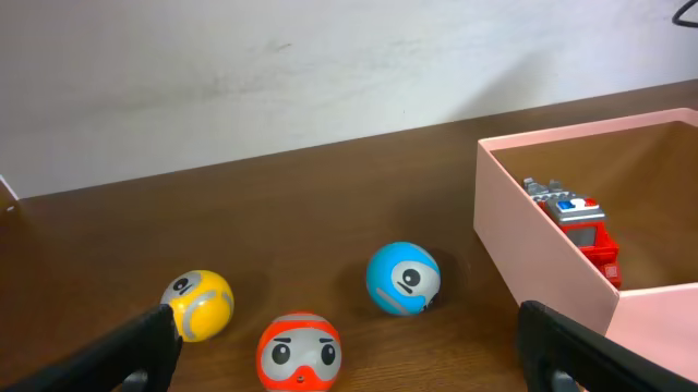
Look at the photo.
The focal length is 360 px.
Suppose a coordinate system puts the yellow ball at pixel (199, 303) at a lower x than the truck. Toward which image side, right or left, does x increase?
A: right
B: left
A
If the photo were rotated a quarter turn clockwise, would the container at pixel (524, 218) end up nearer the bottom or top?
A: bottom
B: top
A
Assuming grippers parked at each side edge of the image and the closer one picks things up, will the left gripper pick up the truck?
A: yes
B: no
B
Suppose a camera move to centre the container at pixel (524, 218) is too small. Which side of centre will the container at pixel (524, 218) still be on, left or right?
A: right
B: left
A
